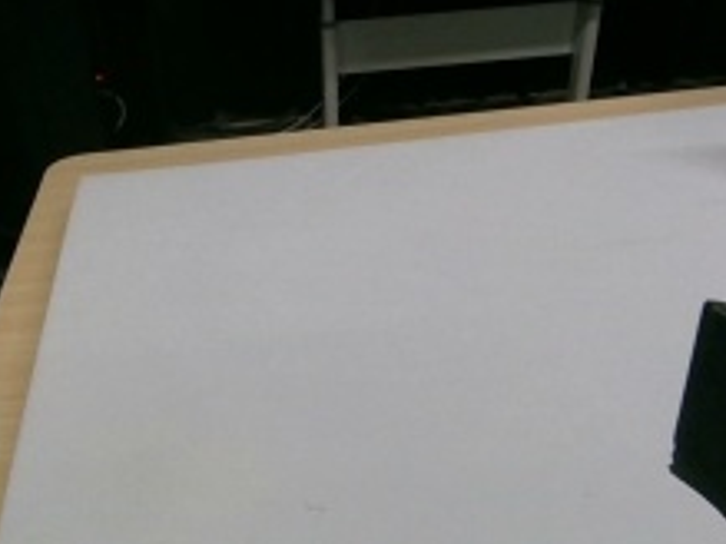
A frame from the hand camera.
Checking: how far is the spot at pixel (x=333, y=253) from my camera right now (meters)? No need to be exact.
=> About 0.35 meters.
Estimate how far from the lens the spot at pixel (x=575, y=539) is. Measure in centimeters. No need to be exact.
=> About 21 centimeters.
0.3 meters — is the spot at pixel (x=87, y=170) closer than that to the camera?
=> No.
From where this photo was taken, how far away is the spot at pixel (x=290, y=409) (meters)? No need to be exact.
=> About 0.26 meters.
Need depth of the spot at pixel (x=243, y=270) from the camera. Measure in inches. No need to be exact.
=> About 13 inches.
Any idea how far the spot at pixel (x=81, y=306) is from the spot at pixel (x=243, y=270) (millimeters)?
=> About 77 millimeters.
